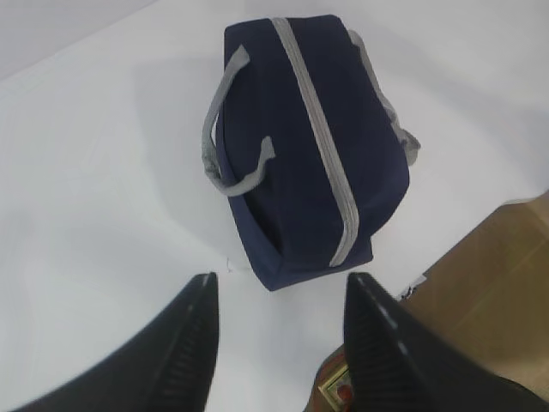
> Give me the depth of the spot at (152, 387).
About 6.7 cm from the camera.
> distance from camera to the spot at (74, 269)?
Looks like 52.0 cm.
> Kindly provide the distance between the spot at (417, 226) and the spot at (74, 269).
About 43.0 cm.
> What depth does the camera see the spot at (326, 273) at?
Maybe 49.6 cm.
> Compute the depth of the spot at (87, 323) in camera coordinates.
Around 49.5 cm.
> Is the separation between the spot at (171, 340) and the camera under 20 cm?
yes
